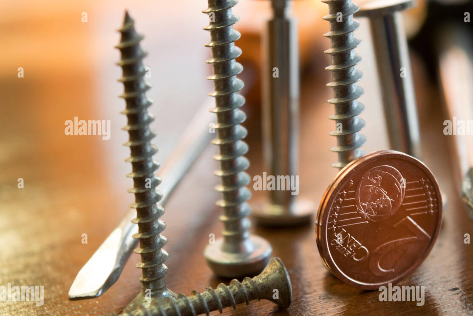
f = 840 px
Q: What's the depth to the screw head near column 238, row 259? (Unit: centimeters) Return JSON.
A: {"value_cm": 12.0}
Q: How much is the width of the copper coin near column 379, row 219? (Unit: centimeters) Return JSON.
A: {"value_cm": 1.9}
